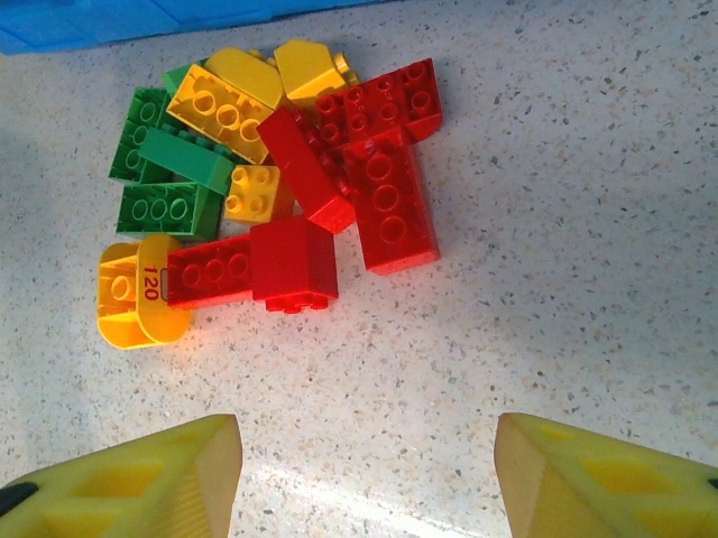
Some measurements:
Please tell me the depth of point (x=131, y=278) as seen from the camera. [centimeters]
Around 23.8 cm.
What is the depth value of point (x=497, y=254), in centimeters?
Around 20.2 cm.
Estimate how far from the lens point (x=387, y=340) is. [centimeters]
Around 21.6 cm.
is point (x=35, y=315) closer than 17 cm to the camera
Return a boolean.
False
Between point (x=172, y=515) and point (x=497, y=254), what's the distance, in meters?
Around 0.172 m.
